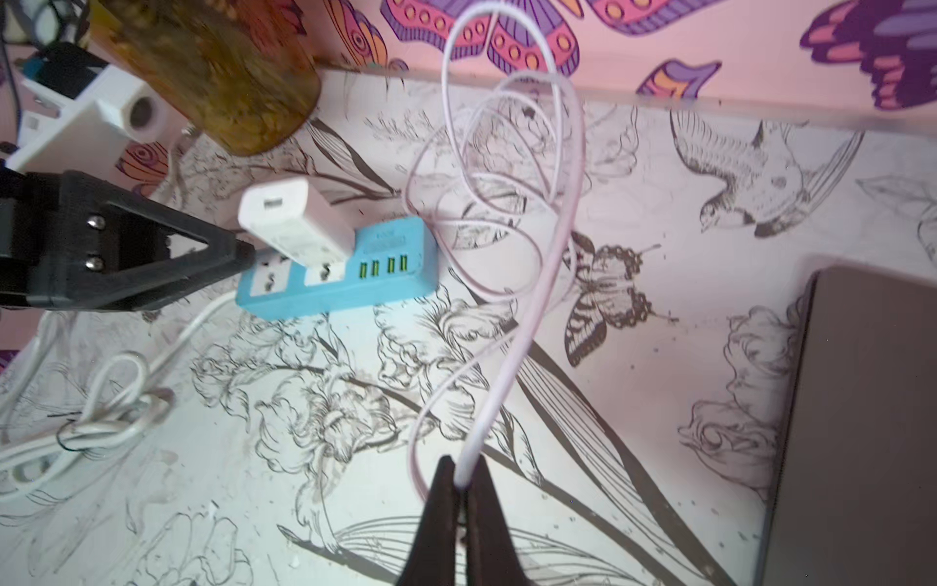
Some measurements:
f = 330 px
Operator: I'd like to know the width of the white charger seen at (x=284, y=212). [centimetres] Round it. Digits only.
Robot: 5
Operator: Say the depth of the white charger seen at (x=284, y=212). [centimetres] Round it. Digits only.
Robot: 20
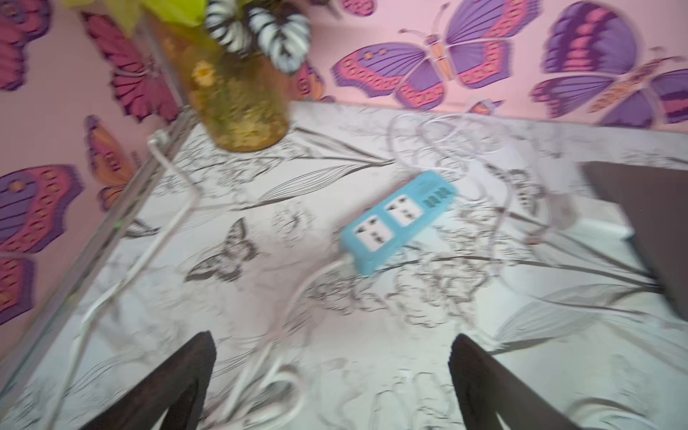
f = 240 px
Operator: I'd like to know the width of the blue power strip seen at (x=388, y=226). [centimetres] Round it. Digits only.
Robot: 5
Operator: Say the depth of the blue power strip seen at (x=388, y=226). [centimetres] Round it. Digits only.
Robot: 27
